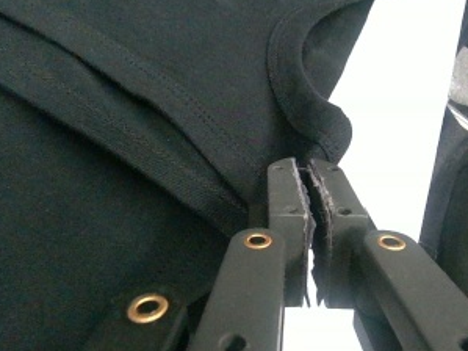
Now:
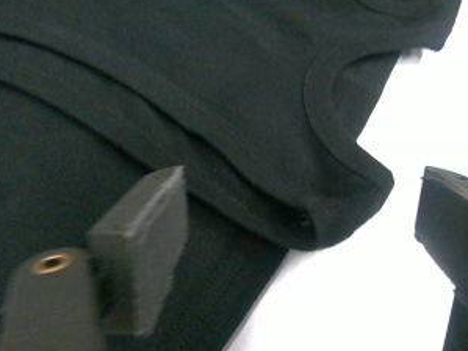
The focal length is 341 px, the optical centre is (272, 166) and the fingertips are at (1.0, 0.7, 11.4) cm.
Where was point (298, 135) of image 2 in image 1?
[260, 102]
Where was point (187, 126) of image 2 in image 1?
[132, 90]
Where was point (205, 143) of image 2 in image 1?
[154, 110]
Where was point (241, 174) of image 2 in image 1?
[195, 144]
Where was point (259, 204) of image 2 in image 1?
[213, 175]
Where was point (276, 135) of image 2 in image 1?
[236, 101]
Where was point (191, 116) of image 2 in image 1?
[138, 79]
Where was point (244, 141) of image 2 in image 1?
[201, 108]
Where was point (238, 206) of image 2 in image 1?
[194, 179]
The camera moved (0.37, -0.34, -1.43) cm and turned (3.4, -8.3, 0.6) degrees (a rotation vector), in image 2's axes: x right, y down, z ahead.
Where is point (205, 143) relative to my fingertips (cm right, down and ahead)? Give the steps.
In image 1: (154, 110)
Lens distortion: small
Corrected for the turn = (154, 110) rotated by (-3.4, 8.3, -0.6) degrees = (207, 133)
Parallax in y = 133 - 143 = -10 px
Pixels from centre = 133 - 166 = -33 px
Depth = (focal length * move down - pixels from centre * move ahead) / parallax = (341 * (-0.34) - (-33) * (-1.43)) / (-10) = (-115.94 - 47.19) / (-10) = -163.13 / (-10) = 16.3 cm
Right of the camera = (x - centre x) * depth / focal length = (205 - 272) * 16.3 / 341 = -3.2 cm
Down from the camera = (y - centre y) * depth / focal length = (143 - 166) * 16.3 / 341 = -1.1 cm
Offset = (right, down, depth) - fingertips = (-3.2, -1.1, 16.3) - (1.0, 0.7, 11.4) = (-4.2, -1.8, 4.9) cm
Between the fingers? no
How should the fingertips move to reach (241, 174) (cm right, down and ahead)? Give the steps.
In image 1: (195, 144)
Lens distortion: small
Corrected for the turn = (195, 144) rotated by (-3.4, 8.3, -0.6) degrees = (246, 165)
Parallax in y = 165 - 174 = -9 px, too small to triangulate
Depth ≈ 14.6 cm
Right of the camera = (x - centre x) * depth / focal length = (241 - 272) * 14.6 / 341 = -1.3 cm
Down from the camera = (y - centre y) * depth / focal length = (174 - 166) * 14.6 / 341 = 0.3 cm
Offset = (right, down, depth) - fingertips = (-1.3, 0.3, 14.6) - (1.0, 0.7, 11.4) = (-2.3, -0.4, 3.2) cm
Between the fingers? no
